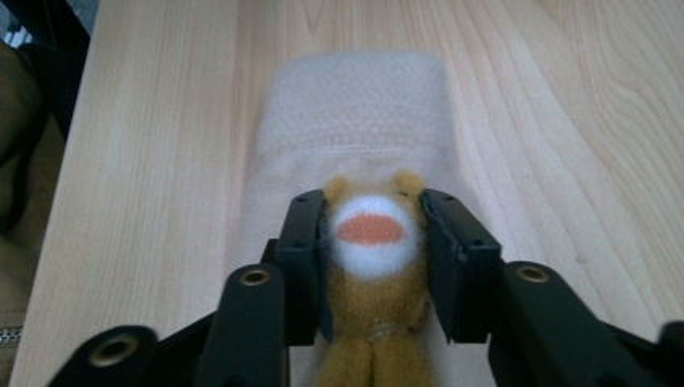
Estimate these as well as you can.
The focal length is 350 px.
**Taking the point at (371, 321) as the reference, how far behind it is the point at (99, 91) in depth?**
10.0 cm

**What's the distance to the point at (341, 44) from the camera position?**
18.8 cm

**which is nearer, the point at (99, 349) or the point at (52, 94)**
the point at (99, 349)

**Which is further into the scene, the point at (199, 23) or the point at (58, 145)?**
the point at (58, 145)

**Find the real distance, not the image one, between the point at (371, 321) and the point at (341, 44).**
15.2 cm

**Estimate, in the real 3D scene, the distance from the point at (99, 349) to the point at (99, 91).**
17.7 cm

